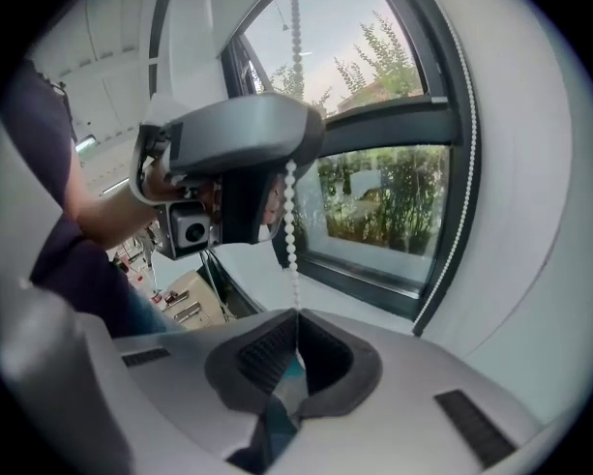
Could you estimate how far the surface at (x=385, y=163) is from the camera in centimetres?
=> Depth: 42.9cm.
Please report the distance between the lens and the surface at (x=425, y=203). (Unit: centimetres)
=> 39.1cm, roughly.
Need depth of the surface at (x=403, y=267) from the camera. (Unit: centimetres)
=> It's about 54.5cm away.
The surface at (x=191, y=197) — depth in centimetres?
=> I'd say 12.2cm.
How much distance separates the camera from the surface at (x=330, y=193) in centimetres?
=> The camera is 65.3cm from the surface at (x=330, y=193).
What depth would a depth sensor at the camera report for the surface at (x=365, y=144) in centimetres?
=> 30.3cm or so.
